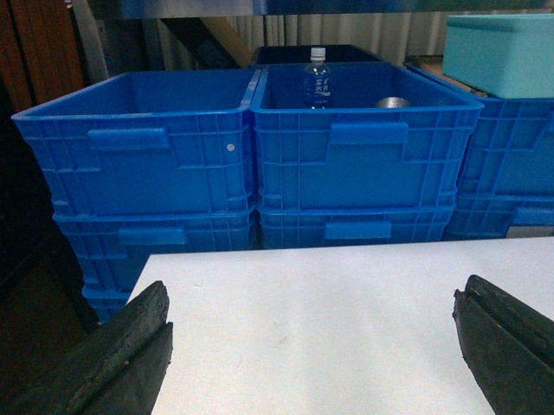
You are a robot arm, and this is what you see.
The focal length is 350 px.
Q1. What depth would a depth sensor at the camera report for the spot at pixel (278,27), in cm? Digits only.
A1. 177.7

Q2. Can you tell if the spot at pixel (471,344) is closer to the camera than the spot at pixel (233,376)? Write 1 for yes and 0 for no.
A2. 1

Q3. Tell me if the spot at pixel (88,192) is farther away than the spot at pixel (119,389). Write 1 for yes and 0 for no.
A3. 1

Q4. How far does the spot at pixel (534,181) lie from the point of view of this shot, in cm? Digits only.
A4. 55.6

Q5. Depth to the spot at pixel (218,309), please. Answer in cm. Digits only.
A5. 44.0

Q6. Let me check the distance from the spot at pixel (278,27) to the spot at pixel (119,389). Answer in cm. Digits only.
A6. 197.0

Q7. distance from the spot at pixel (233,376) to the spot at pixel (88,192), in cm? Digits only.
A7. 33.9

